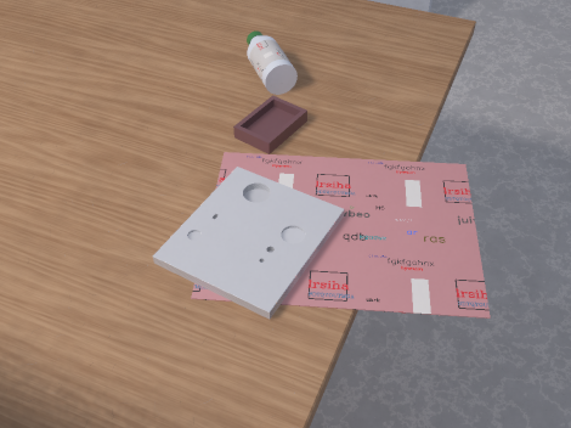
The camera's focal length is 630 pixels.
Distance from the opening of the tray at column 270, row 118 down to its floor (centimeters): 1.4
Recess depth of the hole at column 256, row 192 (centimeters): 1.1
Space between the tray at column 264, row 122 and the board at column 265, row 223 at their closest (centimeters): 5.8
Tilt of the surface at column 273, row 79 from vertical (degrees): 1
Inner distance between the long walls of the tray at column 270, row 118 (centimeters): 5.1
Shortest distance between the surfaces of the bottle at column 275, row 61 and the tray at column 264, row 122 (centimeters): 2.5
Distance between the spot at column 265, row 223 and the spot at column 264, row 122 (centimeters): 21.7
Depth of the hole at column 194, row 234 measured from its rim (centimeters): 0.4
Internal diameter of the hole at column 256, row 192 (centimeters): 3.7
